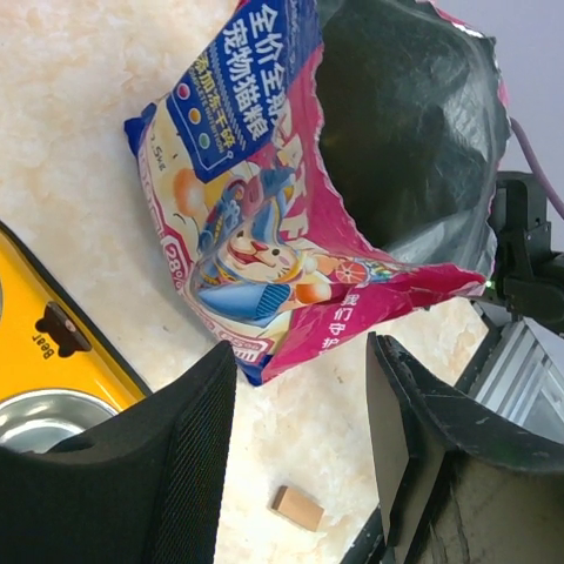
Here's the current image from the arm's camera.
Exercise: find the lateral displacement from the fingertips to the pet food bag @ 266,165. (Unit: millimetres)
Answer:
Should be 27 mm to the left.
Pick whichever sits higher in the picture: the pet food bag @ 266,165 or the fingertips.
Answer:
In the picture, the pet food bag @ 266,165 appears higher than the fingertips.
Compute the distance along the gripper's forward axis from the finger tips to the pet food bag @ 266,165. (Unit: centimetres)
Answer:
Close to 18.8 cm.
